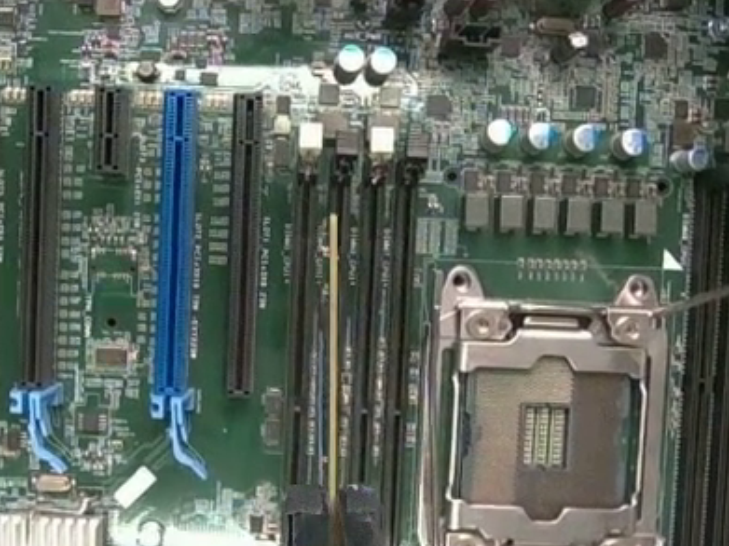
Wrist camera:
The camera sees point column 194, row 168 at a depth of 21.9 centimetres.
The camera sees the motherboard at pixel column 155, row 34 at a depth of 21.8 centimetres.
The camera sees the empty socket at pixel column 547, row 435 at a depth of 23.4 centimetres.
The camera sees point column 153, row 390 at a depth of 21.2 centimetres.
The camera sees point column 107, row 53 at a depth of 21.6 centimetres.
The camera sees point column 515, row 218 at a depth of 22.7 centimetres.
